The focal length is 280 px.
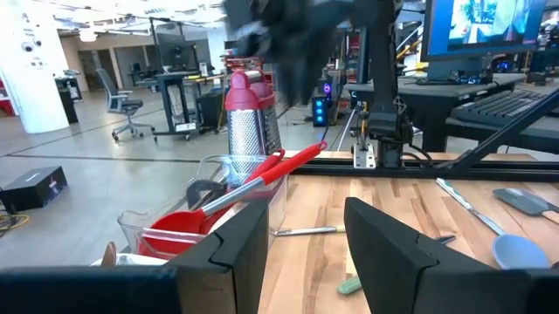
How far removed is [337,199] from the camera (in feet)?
1.87

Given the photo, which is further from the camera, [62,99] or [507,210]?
[62,99]

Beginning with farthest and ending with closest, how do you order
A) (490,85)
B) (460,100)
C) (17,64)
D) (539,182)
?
(17,64) → (490,85) → (460,100) → (539,182)

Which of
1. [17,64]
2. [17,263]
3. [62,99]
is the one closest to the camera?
[17,263]

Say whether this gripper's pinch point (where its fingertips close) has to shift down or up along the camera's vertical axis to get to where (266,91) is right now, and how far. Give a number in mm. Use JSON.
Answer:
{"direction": "up", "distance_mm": 156}

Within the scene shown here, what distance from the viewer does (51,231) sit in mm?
2109

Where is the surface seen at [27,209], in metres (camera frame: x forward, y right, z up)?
(2.444, -2.224, -0.439)

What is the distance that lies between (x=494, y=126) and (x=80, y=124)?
246.61 inches

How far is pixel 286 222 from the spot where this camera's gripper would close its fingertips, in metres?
0.41

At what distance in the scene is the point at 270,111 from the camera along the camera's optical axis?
1.869 feet

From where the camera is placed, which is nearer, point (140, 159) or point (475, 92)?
point (475, 92)

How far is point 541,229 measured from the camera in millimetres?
434

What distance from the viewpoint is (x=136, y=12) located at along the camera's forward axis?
5063mm

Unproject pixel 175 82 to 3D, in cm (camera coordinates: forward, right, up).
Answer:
(391.0, -147.1, 107.2)

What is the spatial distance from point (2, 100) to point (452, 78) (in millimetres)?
7218

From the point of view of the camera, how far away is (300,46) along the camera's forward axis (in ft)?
1.00

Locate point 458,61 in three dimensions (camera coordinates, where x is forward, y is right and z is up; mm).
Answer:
(1022, 642, 358)

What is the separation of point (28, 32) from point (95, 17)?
106.1 cm

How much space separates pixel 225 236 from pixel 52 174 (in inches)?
135.17

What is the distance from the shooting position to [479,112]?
2.598 feet

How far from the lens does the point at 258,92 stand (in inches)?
21.27

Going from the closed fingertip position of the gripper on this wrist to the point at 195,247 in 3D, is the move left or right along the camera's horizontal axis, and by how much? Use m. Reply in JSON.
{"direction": "left", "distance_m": 0.031}

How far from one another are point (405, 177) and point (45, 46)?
6.06 metres

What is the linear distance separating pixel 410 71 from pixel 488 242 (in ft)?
3.12

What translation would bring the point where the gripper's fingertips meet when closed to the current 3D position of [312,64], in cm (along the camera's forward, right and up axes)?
(20.6, 2.4, 12.5)

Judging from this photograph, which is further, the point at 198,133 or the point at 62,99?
the point at 62,99

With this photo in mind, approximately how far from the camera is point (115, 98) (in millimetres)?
4144
